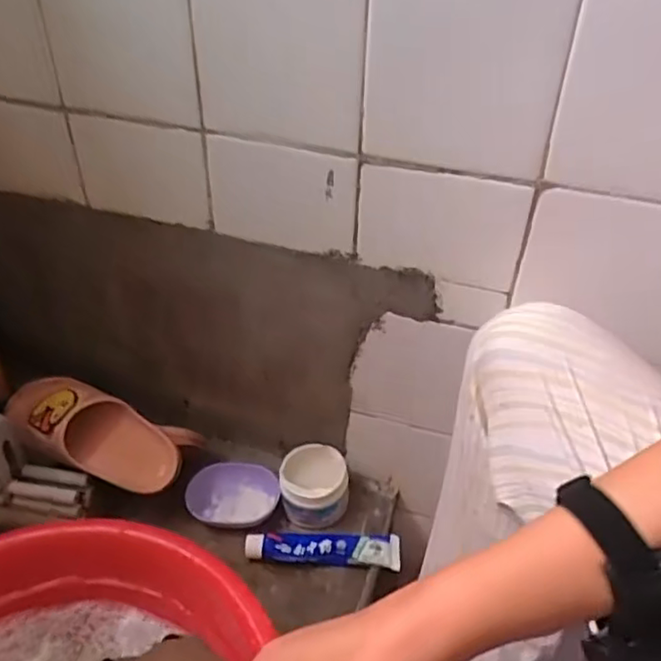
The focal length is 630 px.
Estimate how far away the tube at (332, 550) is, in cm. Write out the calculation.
Opposite edges: (244, 548), (400, 553)
Physical size across the view ≈ 16.9 cm
Size in the image = √((400 - 244)² + (553 - 548)²) = 156 px
Distance = focal length × physical size / size in the image = 630 × 16.9 / 156 = 68.2 cm
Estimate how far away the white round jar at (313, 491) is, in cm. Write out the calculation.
Opposite edges: (314, 443), (314, 529)
Physical size across the view ≈ 9.9 cm
Size in the image = 529 - 443 = 86 px
Distance = focal length × physical size / size in the image = 630 × 9.9 / 86 = 72.5 cm
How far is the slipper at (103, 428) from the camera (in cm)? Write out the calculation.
Opposite edges: (11, 396), (177, 475)
Physical size across the view ≈ 20.1 cm
Size in the image = √((177 - 11)² + (475 - 396)²) = 184 px
Distance = focal length × physical size / size in the image = 630 × 20.1 / 184 = 68.8 cm
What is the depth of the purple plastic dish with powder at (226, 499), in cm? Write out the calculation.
Opposite edges: (184, 495), (280, 495)
Physical size across the view ≈ 11.1 cm
Size in the image = 280 - 184 = 96 px
Distance = focal length × physical size / size in the image = 630 × 11.1 / 96 = 72.8 cm
